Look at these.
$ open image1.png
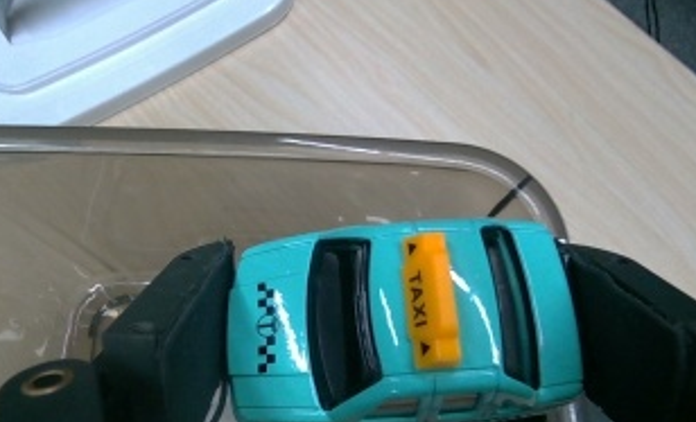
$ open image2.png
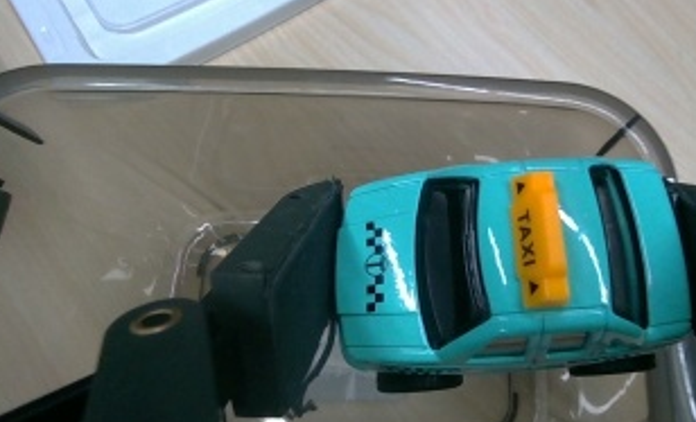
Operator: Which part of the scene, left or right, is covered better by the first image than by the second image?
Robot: Right.
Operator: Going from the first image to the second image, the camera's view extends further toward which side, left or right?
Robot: Left.
